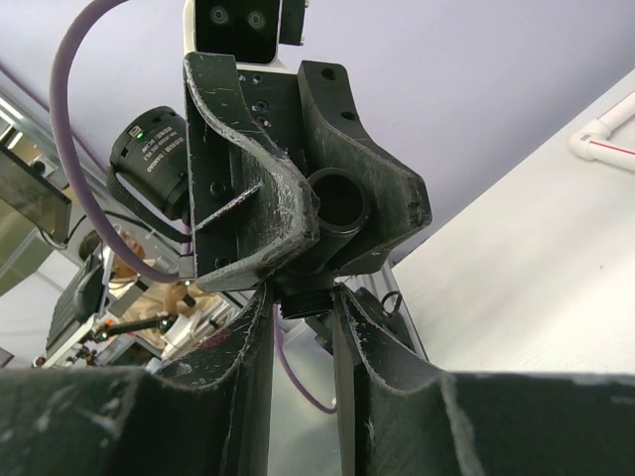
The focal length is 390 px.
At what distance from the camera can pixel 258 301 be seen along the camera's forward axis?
12.2cm

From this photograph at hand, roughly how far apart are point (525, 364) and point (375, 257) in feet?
1.168

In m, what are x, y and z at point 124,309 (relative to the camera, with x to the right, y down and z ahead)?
(-0.420, 0.149, 0.841)

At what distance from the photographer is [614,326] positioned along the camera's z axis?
0.356 metres

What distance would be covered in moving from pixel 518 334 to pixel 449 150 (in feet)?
1.365

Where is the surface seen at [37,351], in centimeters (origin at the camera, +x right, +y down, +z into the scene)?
(-235.4, 92.7, 322.9)

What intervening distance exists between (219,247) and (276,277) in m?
0.026

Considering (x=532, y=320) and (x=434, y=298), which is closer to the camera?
(x=532, y=320)

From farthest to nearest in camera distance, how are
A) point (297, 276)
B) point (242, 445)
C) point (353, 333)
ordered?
1. point (297, 276)
2. point (353, 333)
3. point (242, 445)

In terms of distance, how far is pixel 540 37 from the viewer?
0.660m

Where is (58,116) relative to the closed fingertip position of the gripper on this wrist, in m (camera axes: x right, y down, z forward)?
(-0.117, -0.078, 0.030)

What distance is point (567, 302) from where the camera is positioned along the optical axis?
1.342ft

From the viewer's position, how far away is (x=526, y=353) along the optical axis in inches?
15.93

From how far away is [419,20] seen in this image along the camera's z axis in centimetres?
65.0

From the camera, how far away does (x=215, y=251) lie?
0.480ft

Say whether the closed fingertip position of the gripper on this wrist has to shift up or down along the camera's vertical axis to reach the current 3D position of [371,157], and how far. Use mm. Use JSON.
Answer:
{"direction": "up", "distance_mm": 45}

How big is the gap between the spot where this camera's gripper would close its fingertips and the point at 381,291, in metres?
0.573

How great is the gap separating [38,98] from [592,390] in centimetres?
87.9

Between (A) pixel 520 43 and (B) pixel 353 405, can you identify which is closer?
(B) pixel 353 405

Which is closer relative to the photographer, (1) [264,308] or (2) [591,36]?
(1) [264,308]

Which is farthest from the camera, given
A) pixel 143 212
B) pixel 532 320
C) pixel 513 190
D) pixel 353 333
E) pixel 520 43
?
pixel 520 43

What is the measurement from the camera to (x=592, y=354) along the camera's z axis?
35.2 cm

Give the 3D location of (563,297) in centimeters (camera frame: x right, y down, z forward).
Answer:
(26.7, 6.1, 41.8)

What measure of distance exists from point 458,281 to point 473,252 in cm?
5.6

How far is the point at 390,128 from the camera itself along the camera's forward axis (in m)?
0.721

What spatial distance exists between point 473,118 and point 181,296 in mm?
1227

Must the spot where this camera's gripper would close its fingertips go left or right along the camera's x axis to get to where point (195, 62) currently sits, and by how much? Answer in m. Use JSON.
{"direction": "left", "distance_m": 0.045}
